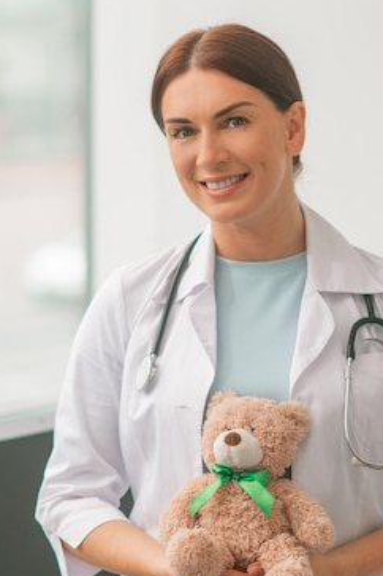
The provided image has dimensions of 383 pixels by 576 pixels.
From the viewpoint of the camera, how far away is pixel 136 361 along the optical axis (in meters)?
1.64

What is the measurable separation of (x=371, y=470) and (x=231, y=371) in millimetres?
204

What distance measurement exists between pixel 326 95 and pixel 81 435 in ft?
5.86

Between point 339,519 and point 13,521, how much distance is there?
0.80 meters

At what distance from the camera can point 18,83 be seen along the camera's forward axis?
12.7 feet

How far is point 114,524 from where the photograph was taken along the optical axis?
5.22ft

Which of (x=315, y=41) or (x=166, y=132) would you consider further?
(x=315, y=41)

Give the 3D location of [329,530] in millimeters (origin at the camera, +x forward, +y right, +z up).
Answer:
(1479, 152, -267)

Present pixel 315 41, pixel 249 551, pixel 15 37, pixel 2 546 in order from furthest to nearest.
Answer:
pixel 15 37 > pixel 315 41 > pixel 2 546 > pixel 249 551

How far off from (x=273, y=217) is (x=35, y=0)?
2468mm

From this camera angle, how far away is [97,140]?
3.80 metres

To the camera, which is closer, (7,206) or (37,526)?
(37,526)

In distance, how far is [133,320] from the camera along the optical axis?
5.50 feet

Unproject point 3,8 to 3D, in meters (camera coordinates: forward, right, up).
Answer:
(3.82, -0.53, 0.78)

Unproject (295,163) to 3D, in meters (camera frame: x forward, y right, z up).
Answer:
(1.70, 0.13, 0.15)

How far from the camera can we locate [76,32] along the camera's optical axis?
3.99 m

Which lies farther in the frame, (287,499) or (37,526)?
(37,526)

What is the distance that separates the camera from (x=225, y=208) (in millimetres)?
1564

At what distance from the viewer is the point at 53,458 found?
1.68 metres

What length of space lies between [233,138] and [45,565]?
1.00 m

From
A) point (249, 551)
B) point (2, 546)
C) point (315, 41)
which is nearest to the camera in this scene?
point (249, 551)

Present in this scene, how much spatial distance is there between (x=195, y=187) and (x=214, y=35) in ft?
0.58

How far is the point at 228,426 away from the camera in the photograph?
4.93 feet
